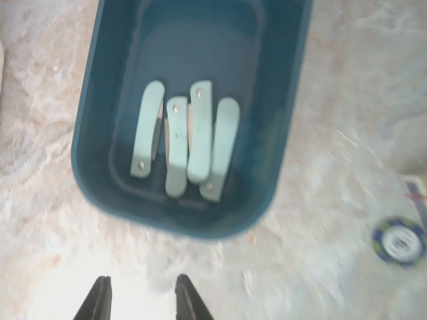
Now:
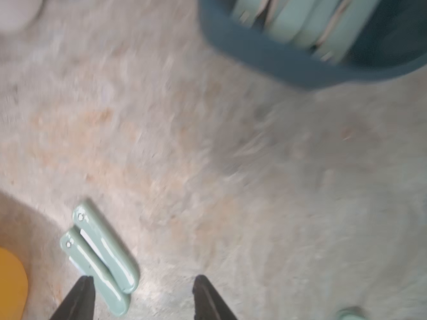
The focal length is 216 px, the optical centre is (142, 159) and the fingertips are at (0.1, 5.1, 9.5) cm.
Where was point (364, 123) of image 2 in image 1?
[264, 226]
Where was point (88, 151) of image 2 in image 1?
[48, 293]
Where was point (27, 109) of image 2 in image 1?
out of view
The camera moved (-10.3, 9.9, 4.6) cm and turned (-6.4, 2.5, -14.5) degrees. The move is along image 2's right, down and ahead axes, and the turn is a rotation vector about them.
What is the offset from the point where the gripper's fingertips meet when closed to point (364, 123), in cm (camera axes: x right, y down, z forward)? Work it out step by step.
Match in image 1: (264, 226)
Lens distortion: small
With the camera's turn undone = (264, 226) rotated by (6.4, -2.5, 14.5) degrees = (232, 225)
Parallax in x = 232 - 364 = -132 px
Pixels from centre = 232 - 142 = 90 px
Depth = (focal length × move right - pixels from centre × move ahead) / parallax = (216 × (-10.3) - 90 × 4.6) / (-132) = (-2224.8 - 414) / (-132) = -2638.8 / (-132) = 20.0 cm
Right of the camera ≈ 20.6 cm
Down from the camera ≈ -3.1 cm
From the fingertips = (right, down, depth) - fingertips = (20.6, -3.1, 20.0) - (0.1, 5.1, 9.5) = (20.5, -8.2, 10.5) cm
Between the fingers? no
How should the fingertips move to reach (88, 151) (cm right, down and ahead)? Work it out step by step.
Match in image 1: (48, 293)
Lens distortion: small, but non-square pixels can throw off triangulation
Estimated depth ≈ 23.3 cm
Right of the camera = (x - centre x) × depth / focal length = (88 - 142) × 23.3 / 216 = -5.8 cm
Down from the camera = (y - centre y) × depth / focal length = (151 - 159) × 23.3 / 216 = -0.9 cm
From the fingertips = (right, down, depth) - fingertips = (-5.8, -0.9, 23.3) - (0.1, 5.1, 9.5) = (-5.9, -6.0, 13.8) cm
Between the fingers? no
